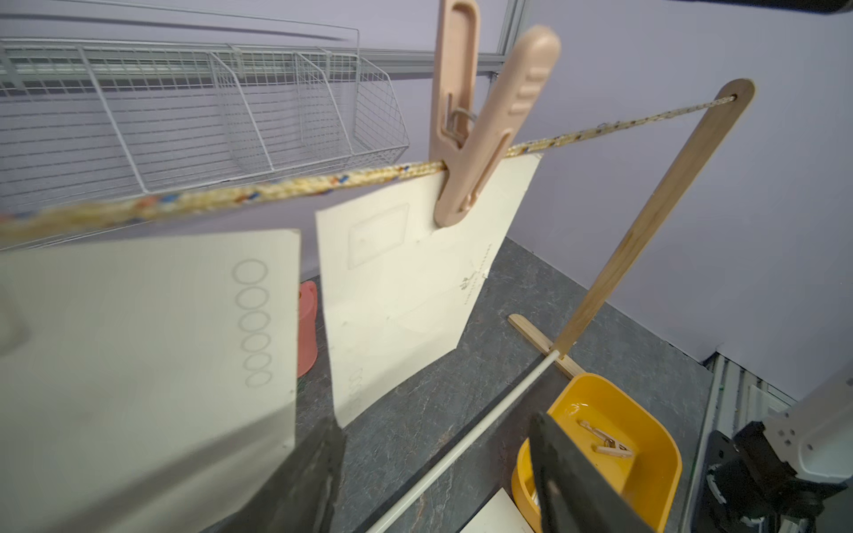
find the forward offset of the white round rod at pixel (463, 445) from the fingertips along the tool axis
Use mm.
212 millimeters.

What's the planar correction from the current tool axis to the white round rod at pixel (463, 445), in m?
0.048 meters right, 0.327 meters down.

